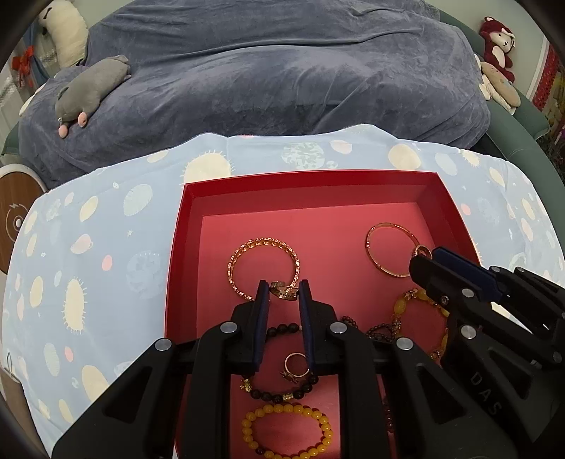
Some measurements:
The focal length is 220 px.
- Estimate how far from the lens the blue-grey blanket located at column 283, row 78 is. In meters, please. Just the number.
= 0.533
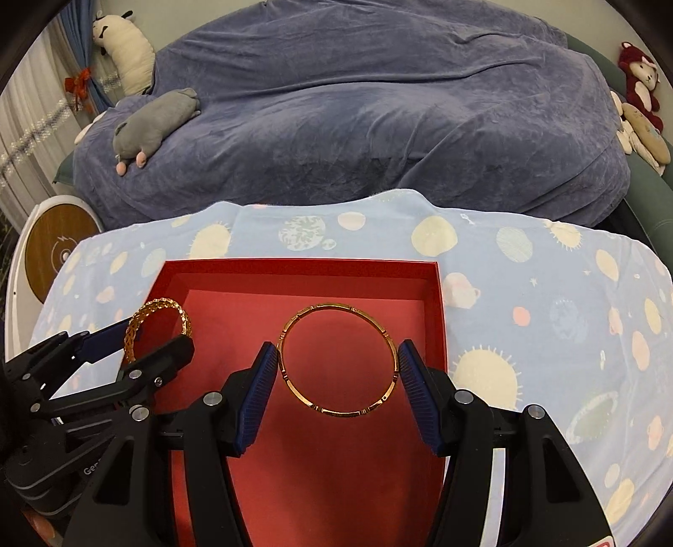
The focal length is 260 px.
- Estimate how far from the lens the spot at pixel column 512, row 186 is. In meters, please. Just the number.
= 0.580
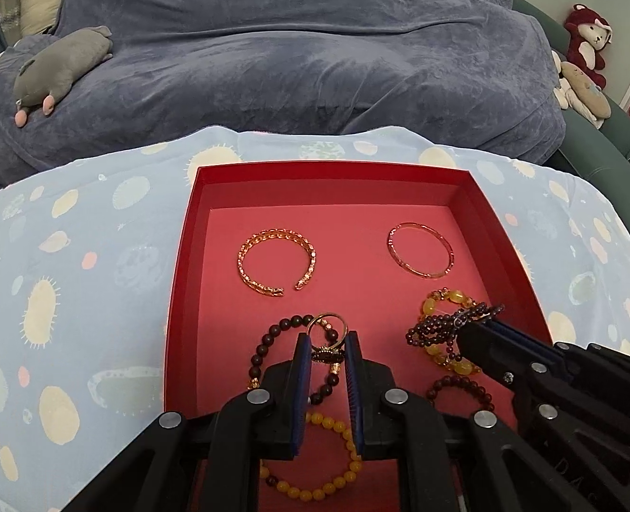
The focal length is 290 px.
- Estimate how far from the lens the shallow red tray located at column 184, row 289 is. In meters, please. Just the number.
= 0.168
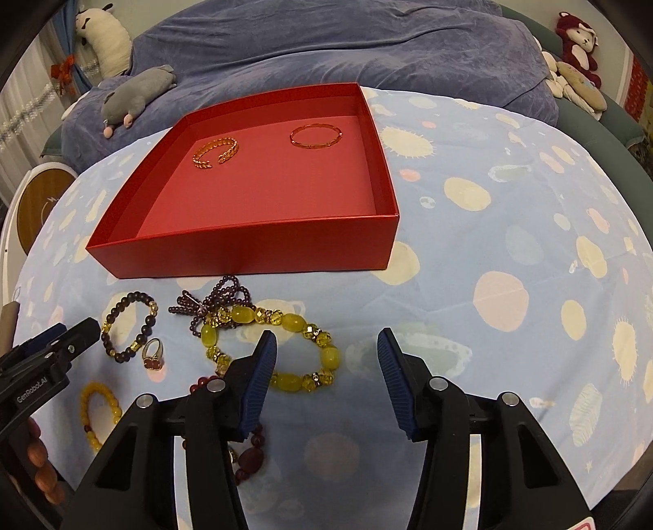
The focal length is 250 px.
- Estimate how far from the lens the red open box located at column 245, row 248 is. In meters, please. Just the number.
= 0.141
